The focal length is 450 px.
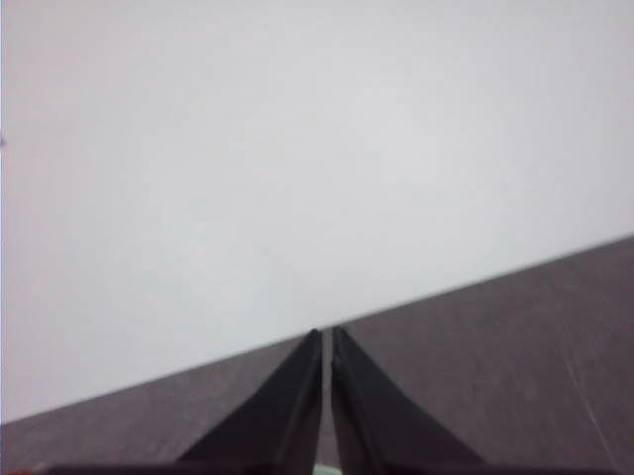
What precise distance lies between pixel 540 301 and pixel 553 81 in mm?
321

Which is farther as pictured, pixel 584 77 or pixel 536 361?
pixel 584 77

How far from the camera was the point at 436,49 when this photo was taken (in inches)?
25.97

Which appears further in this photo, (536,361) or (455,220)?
(455,220)

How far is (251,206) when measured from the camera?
0.736 metres

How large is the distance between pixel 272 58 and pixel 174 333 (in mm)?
495

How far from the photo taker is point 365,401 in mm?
84

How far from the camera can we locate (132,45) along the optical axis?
2.273 ft

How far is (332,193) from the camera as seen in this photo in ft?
2.364

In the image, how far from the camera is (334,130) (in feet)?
2.298

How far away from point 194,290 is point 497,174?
0.533 m

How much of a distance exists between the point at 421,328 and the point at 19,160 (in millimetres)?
698

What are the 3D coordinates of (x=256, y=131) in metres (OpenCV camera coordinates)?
(-0.110, -0.167, 0.711)

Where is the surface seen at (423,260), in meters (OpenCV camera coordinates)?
(0.160, 0.040, 0.733)

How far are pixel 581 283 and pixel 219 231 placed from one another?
0.539 meters

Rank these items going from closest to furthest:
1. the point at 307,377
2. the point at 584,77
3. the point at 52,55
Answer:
the point at 307,377 < the point at 584,77 < the point at 52,55

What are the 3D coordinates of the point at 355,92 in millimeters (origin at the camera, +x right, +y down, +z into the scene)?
(45, -220, 685)

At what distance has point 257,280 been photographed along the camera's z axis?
764mm

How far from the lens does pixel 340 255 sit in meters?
0.743

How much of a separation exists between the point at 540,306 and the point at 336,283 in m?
0.316

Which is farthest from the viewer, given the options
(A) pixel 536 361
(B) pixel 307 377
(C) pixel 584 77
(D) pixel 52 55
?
(D) pixel 52 55

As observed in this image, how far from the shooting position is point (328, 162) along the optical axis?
71.1cm

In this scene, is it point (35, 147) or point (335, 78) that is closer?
point (335, 78)
